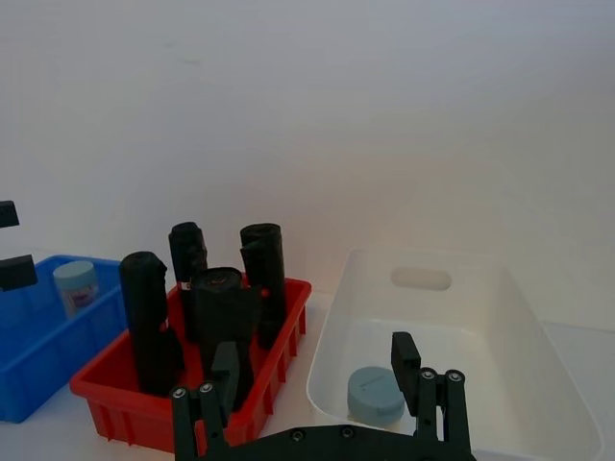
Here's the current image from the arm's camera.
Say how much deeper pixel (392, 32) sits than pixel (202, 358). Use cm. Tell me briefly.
Estimated 8.6 cm.
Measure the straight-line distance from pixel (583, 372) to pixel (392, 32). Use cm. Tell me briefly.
Approximately 47.0 cm.
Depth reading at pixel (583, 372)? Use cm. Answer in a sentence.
It's roughly 45.6 cm from the lens.
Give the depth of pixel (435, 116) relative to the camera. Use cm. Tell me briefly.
About 46.9 cm from the camera.
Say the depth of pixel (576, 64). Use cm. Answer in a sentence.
I'd say 40.6 cm.
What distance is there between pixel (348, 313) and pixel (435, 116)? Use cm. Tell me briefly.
roughly 27.3 cm
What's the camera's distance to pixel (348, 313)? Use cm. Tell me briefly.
Around 49.5 cm.
